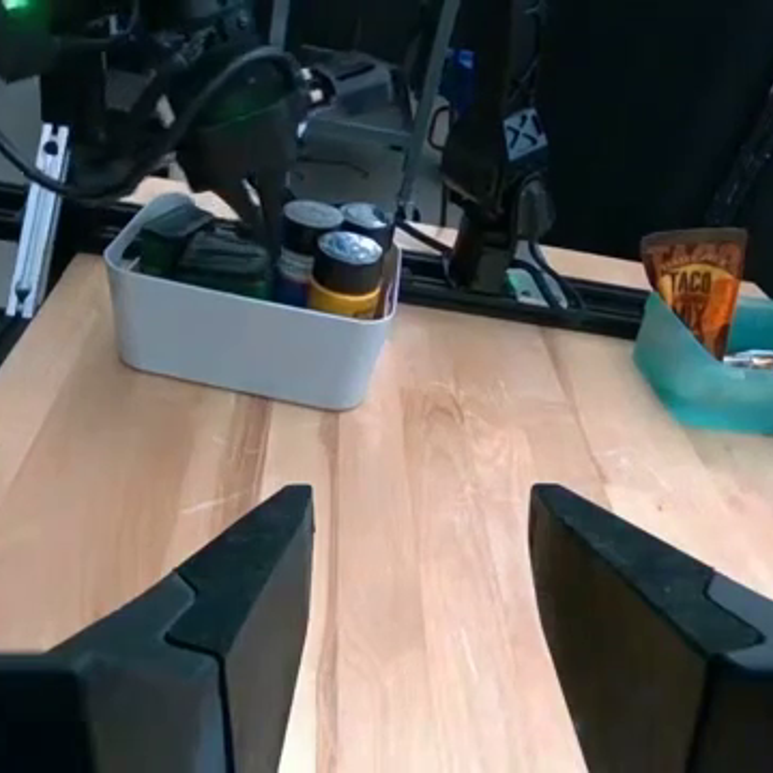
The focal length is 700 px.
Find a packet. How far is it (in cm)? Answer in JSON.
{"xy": [696, 258], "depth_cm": 56.8}
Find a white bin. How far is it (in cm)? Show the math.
Location: (209, 336)
Edge pixels: (108, 268), (384, 340)
Size in the image = √((384 − 108)² + (340 − 268)²) = 285 px
Real size ≈ 18.0 cm
Depth = focal length × real size ÷ size in the image = 700 × 18.0 ÷ 285 = 44.2 cm
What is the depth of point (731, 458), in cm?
54.0
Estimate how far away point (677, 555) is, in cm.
7.9
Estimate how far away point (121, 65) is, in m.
0.35
